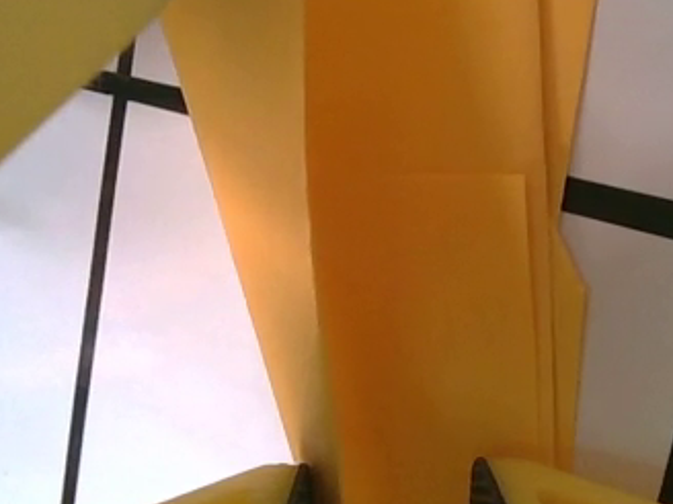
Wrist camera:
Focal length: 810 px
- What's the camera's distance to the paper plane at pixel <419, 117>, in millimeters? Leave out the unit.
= 92
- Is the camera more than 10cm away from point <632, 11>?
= No
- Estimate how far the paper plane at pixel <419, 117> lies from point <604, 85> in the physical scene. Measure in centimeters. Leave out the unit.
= 2.1
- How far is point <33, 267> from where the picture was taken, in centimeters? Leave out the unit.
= 15.6
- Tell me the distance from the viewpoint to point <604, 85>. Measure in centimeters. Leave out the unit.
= 8.6
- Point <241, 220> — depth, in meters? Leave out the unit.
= 0.113
